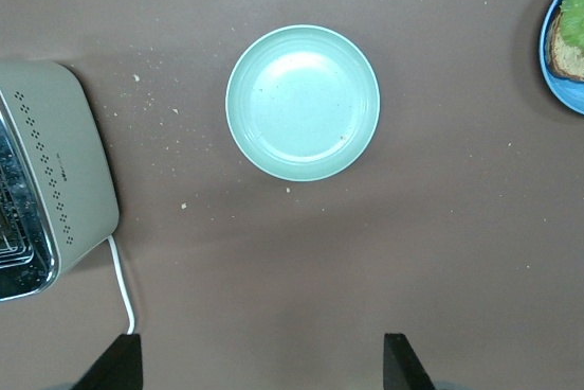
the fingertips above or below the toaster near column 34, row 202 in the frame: below
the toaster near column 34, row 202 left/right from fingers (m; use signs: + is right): -0.24
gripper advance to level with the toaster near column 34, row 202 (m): 0.24
